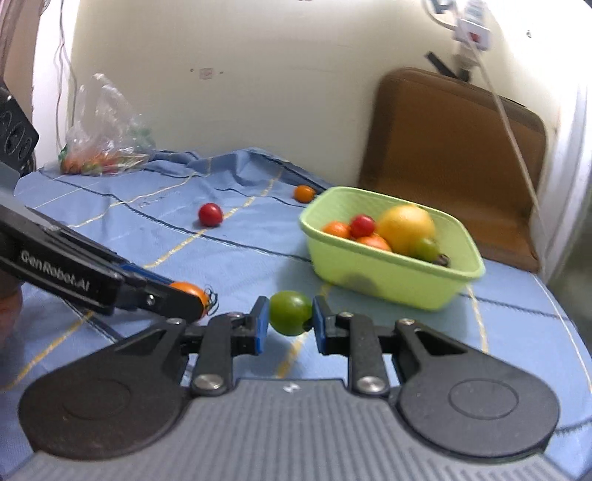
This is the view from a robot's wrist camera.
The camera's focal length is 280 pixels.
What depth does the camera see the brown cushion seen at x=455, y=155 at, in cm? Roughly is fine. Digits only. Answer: 41
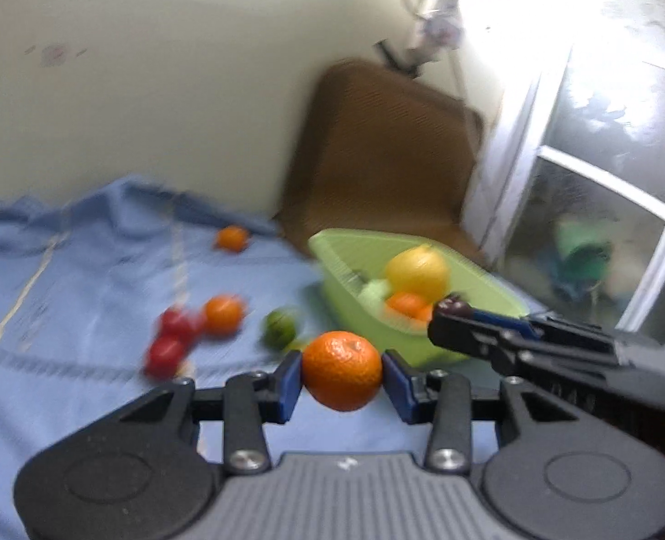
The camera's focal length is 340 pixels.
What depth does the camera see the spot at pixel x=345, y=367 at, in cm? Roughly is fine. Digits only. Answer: 12
